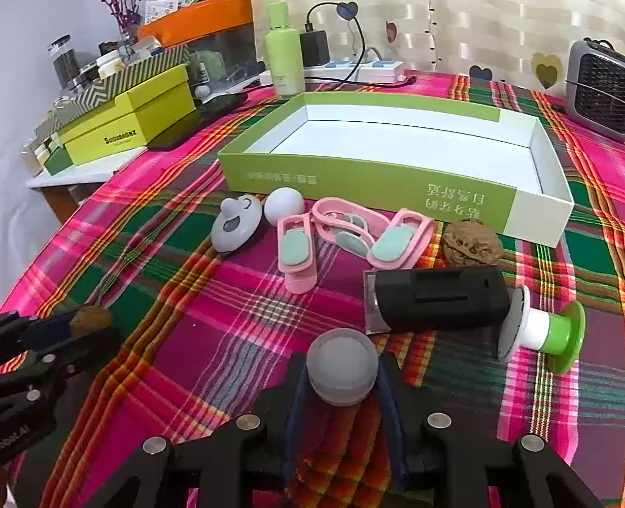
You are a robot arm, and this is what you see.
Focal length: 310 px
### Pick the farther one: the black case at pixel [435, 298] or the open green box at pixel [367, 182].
open green box

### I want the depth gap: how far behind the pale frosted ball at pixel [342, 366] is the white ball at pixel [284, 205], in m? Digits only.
0.076

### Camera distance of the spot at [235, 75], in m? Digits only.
0.595

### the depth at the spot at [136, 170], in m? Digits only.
0.345

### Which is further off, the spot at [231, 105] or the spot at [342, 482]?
spot at [231, 105]

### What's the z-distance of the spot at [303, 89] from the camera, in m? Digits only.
0.422

